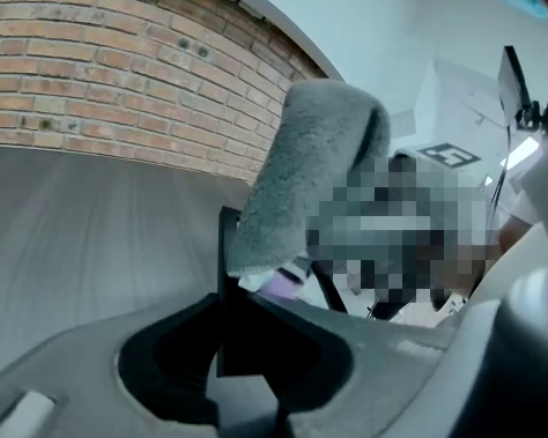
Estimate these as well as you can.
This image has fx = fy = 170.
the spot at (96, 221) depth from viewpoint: 24.1 centimeters.
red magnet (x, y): Not in this picture.
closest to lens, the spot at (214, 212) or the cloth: The cloth.
